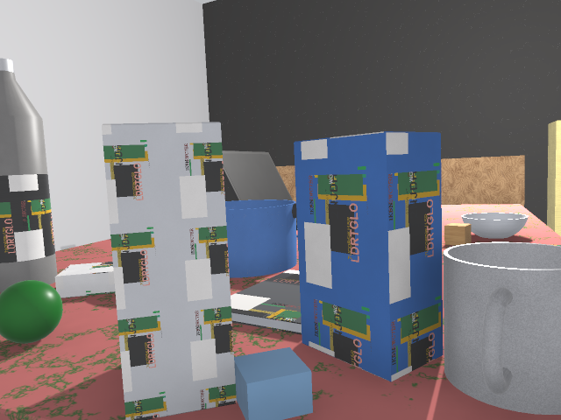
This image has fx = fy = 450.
Guess how far point (x=218, y=262) is from the lens.
Answer:
Looks like 27.5 cm.
How far from the bowl at pixel (x=495, y=226) is the block at pixel (x=273, y=385)?
Answer:
Roughly 66.5 cm in a straight line.
Depth estimate for the block at pixel (x=273, y=385), please.
Answer:
The camera is 26.3 cm from the block at pixel (x=273, y=385).
If I drew a straight line from the box at pixel (x=170, y=266) to the ball at pixel (x=29, y=311), how long would it be?
Answer:
Around 20.0 cm, point to point.
The bowl at pixel (x=495, y=226) is less than 50 cm from camera, true?
Answer:
nope
